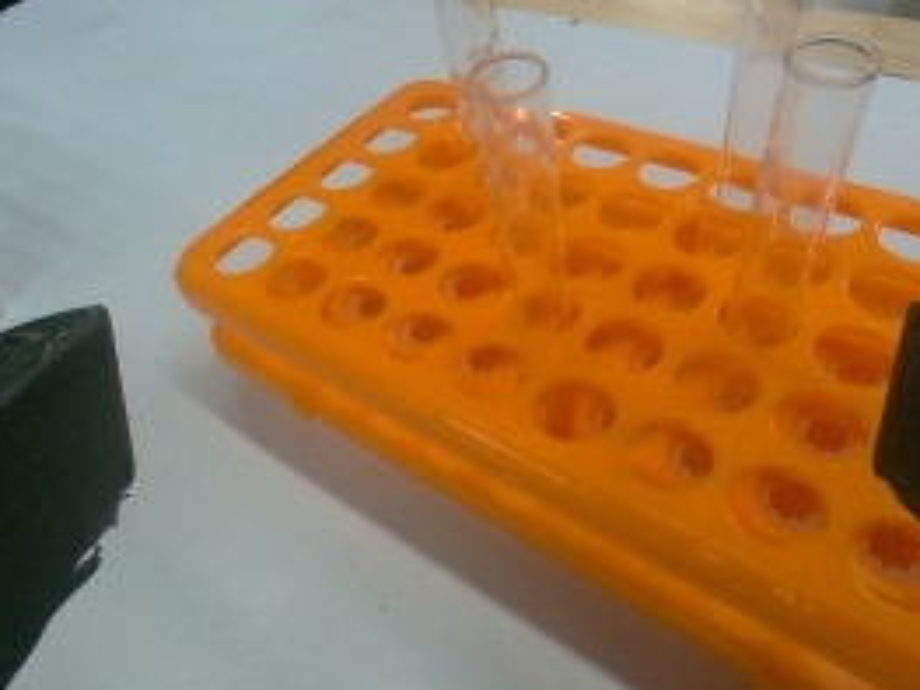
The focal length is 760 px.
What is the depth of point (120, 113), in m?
0.406
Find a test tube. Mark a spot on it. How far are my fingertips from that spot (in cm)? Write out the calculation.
Where the fingertips would meet: pixel (507, 380), depth ~ 11.2 cm
Test tube: pixel (830, 64), depth ~ 12.8 cm
Ahead = object depth - fingertip depth = 12.8 - 11.2 = 1.6 cm
Right of the fingertips ~ 5.6 cm
Down from the fingertips ~ -5.2 cm
Distance = sqrt(ahead**2 + right**2 + down**2) = sqrt(1.6**2 + 5.6**2 + (-5.2)**2) = 7.8 cm
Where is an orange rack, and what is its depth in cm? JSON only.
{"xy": [662, 446], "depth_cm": 16.0}
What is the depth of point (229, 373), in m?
0.260
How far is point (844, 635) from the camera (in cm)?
13.0
